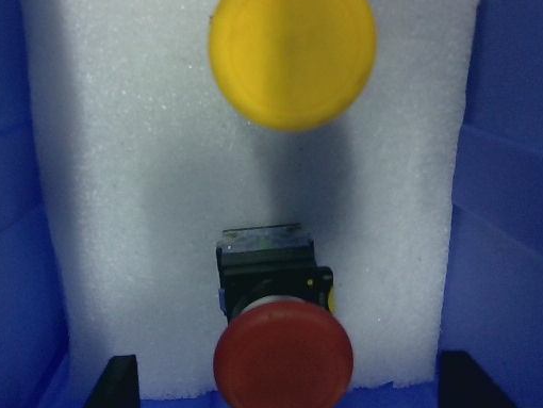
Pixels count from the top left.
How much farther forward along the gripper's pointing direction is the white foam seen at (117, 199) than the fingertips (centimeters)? Measured along the approach axis, the fingertips are short of the white foam seen at (117, 199) by 4.1 centimeters.
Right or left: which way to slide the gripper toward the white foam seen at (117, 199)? Aligning the TCP with the white foam seen at (117, 199) requires a shift to the left.
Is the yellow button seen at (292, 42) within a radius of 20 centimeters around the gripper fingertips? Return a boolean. True
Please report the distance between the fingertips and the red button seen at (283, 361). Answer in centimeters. Distance from the claw tips to the red button seen at (283, 361) is estimated at 3.1 centimeters.
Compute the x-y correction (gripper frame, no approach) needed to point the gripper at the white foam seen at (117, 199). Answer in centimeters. To center the white foam seen at (117, 199) on the tool axis, the gripper moves 6.4 centimeters left and 4.9 centimeters up.
